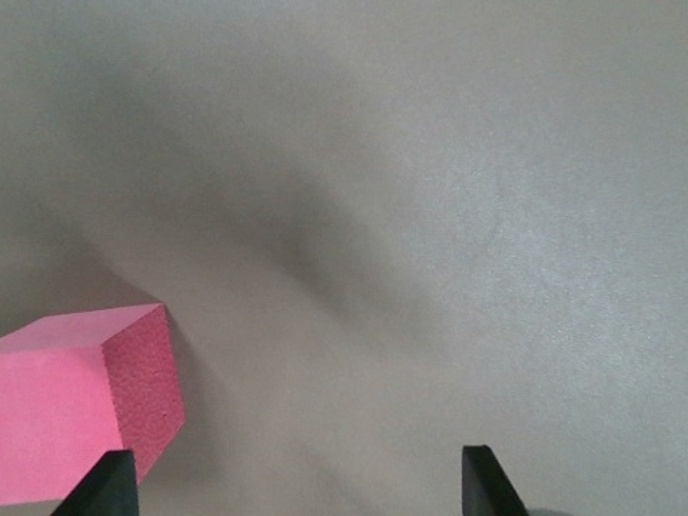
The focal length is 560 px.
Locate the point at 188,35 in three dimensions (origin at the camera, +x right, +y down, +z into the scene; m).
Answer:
(-0.065, -0.094, 0.230)

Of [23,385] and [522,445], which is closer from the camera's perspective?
[23,385]

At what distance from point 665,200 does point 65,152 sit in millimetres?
259

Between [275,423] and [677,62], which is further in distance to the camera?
[275,423]

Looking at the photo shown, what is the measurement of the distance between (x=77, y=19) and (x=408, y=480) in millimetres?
253

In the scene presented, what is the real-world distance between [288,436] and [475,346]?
0.097m

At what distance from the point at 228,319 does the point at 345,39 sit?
13.2 cm

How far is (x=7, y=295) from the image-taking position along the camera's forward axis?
255 millimetres

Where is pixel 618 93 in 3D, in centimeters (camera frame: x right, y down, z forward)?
(11.2, -6.7, 22.5)

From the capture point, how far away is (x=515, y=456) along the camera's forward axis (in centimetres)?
25.6

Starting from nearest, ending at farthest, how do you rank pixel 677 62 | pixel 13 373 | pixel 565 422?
pixel 13 373 → pixel 677 62 → pixel 565 422

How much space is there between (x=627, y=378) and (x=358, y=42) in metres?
0.187

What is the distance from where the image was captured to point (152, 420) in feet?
0.748

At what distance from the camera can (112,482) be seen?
0.432 ft

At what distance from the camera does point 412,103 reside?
230mm

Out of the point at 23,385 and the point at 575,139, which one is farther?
the point at 575,139

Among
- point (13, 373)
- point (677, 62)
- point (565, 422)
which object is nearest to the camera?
point (13, 373)

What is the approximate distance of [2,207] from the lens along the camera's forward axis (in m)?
0.247

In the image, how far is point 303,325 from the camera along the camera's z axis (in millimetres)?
250

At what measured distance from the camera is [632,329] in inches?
9.53

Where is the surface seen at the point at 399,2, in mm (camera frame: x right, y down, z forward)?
(23, -104, 223)

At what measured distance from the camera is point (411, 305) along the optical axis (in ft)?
0.806

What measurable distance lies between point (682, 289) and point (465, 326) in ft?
0.307
